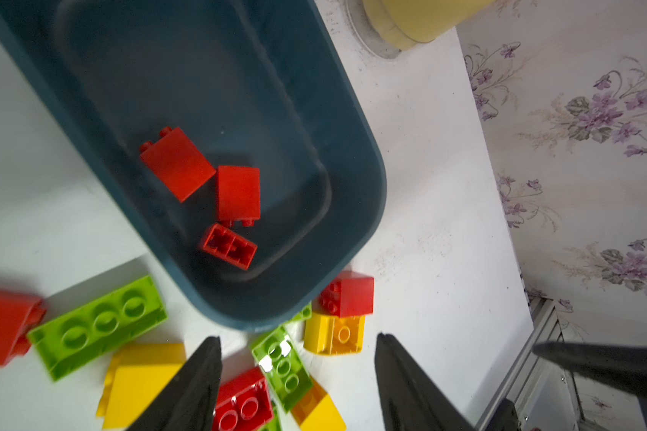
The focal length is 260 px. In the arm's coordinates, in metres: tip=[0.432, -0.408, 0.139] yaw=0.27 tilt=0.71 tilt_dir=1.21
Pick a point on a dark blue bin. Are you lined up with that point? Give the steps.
Dark blue bin: at (211, 57)
Going straight down, the gripper lands at: (238, 296)
Offset right in the image ~ -0.018 m
Offset up in the image ~ 0.169 m
Image right, in the arm's axes = (cos(yaw), sin(yaw)) = (cos(0.27), sin(0.27)) = (0.964, 0.267)
Image up, in the arm's axes = (-sin(yaw), cos(yaw)) = (-0.267, 0.964)
Move = offset right * image right + offset up * image up = -0.018 * (0.964, 0.267) + 0.169 * (-0.267, 0.964) = (-0.062, 0.158) m
Goal = tip + move = (0.432, -0.408) + (-0.062, 0.158) = (0.370, -0.250) m
Length of the move = sqrt((-0.062)**2 + 0.158**2) = 0.170 m
Lined up (within 0.02 m)? 0.170 >= 0.02, so no
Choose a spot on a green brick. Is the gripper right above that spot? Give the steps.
Green brick: at (102, 325)
Going straight down, the gripper lands at: (238, 296)
Offset right in the image ~ -0.079 m
Offset up in the image ~ -0.015 m
Image right, in the arm's axes = (cos(yaw), sin(yaw)) = (cos(0.27), sin(0.27)) = (0.964, 0.267)
Image up, in the arm's axes = (-sin(yaw), cos(yaw)) = (-0.267, 0.964)
Move = offset right * image right + offset up * image up = -0.079 * (0.964, 0.267) + (-0.015) * (-0.267, 0.964) = (-0.072, -0.036) m
Goal = tip + move = (0.432, -0.408) + (-0.072, -0.036) = (0.360, -0.444) m
Length of the move = sqrt((-0.072)**2 + (-0.036)**2) = 0.080 m
Lined up (within 0.02 m)? 0.080 >= 0.02, so no
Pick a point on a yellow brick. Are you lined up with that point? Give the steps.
Yellow brick: at (145, 366)
Going straight down, the gripper lands at: (238, 296)
Offset right in the image ~ -0.053 m
Offset up in the image ~ -0.034 m
Image right, in the arm's axes = (cos(yaw), sin(yaw)) = (cos(0.27), sin(0.27)) = (0.964, 0.267)
Image up, in the arm's axes = (-sin(yaw), cos(yaw)) = (-0.267, 0.964)
Move = offset right * image right + offset up * image up = -0.053 * (0.964, 0.267) + (-0.034) * (-0.267, 0.964) = (-0.042, -0.047) m
Goal = tip + move = (0.432, -0.408) + (-0.042, -0.047) = (0.390, -0.455) m
Length of the move = sqrt((-0.042)**2 + (-0.047)**2) = 0.063 m
Lined up (within 0.02 m)? 0.063 >= 0.02, so no
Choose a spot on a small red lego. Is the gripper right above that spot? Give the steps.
Small red lego: at (173, 157)
Going straight down, the gripper lands at: (238, 296)
Offset right in the image ~ -0.042 m
Offset up in the image ~ 0.087 m
Image right, in the arm's axes = (cos(yaw), sin(yaw)) = (cos(0.27), sin(0.27)) = (0.964, 0.267)
Image up, in the arm's axes = (-sin(yaw), cos(yaw)) = (-0.267, 0.964)
Move = offset right * image right + offset up * image up = -0.042 * (0.964, 0.267) + 0.087 * (-0.267, 0.964) = (-0.064, 0.073) m
Goal = tip + move = (0.432, -0.408) + (-0.064, 0.073) = (0.368, -0.335) m
Length of the move = sqrt((-0.064)**2 + 0.073**2) = 0.097 m
Lined up (within 0.02 m)? 0.097 >= 0.02, so no
